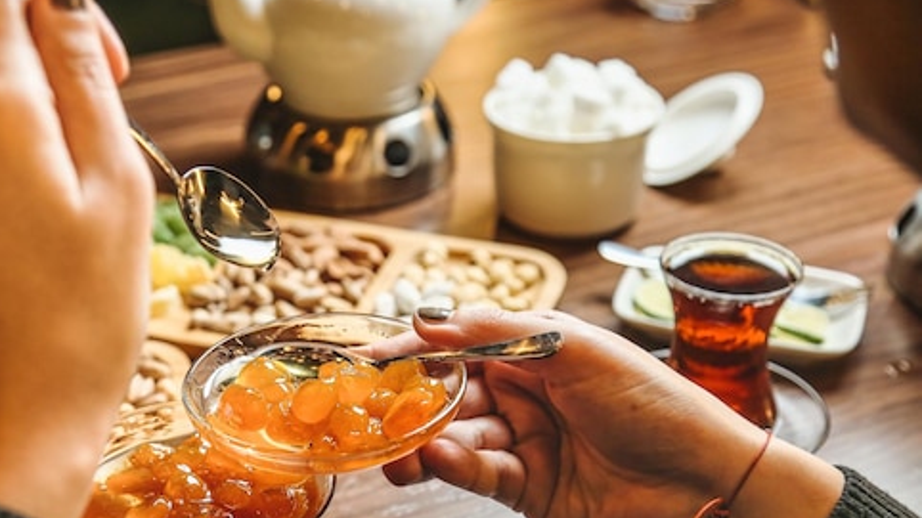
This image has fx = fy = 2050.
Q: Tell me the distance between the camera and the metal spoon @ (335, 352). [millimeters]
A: 729 mm
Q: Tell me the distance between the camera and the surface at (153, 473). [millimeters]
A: 680 mm
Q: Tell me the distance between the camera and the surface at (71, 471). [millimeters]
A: 555 mm
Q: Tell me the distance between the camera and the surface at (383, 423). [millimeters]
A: 672 mm
